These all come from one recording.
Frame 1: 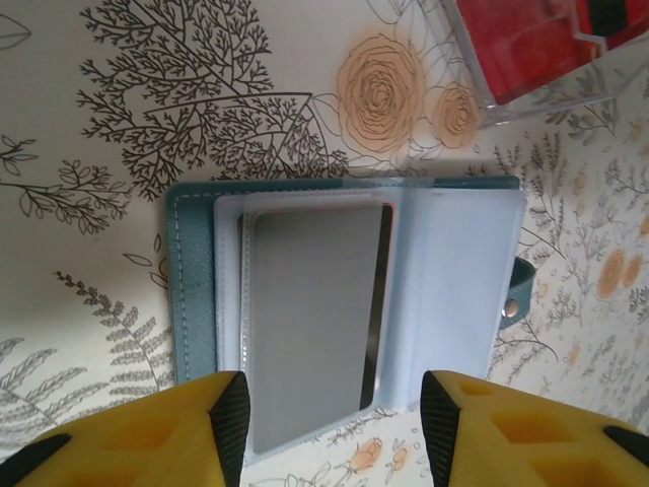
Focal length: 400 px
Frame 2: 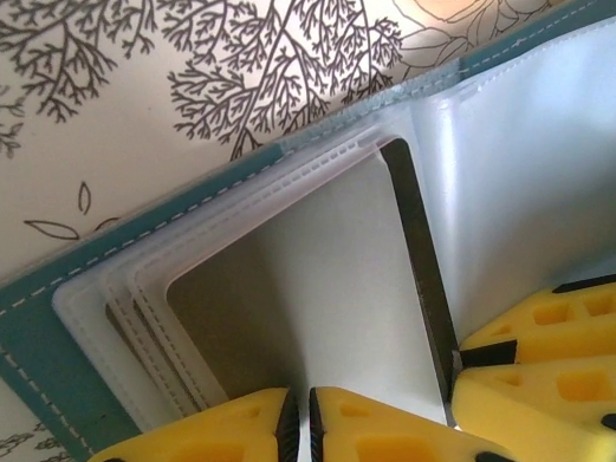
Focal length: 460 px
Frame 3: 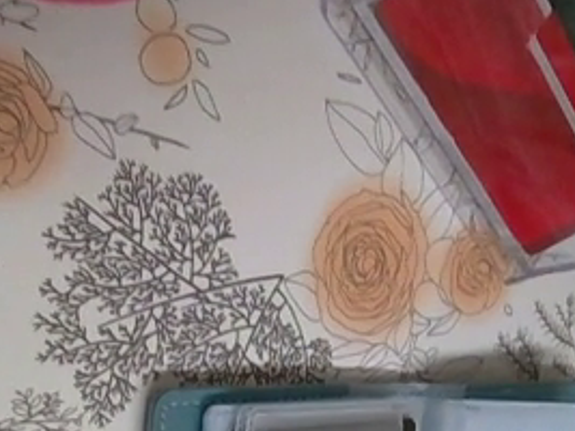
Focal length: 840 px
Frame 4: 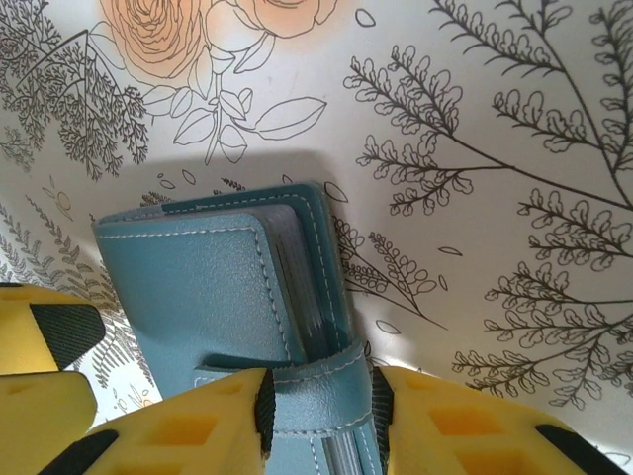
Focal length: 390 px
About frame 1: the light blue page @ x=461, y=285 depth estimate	7 in.
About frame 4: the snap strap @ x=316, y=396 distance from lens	4 in.
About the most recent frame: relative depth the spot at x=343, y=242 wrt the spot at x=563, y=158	1 in.
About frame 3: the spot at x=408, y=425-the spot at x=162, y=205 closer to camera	The spot at x=162, y=205.
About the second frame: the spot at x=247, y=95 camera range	3 in.
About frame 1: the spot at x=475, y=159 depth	7 in.
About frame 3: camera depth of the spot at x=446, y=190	10 in.
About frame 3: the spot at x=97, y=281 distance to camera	7 in.
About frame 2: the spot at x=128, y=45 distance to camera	3 in.
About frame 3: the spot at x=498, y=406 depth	9 in.
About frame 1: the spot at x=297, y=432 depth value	6 in.
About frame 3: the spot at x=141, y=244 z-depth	7 in.
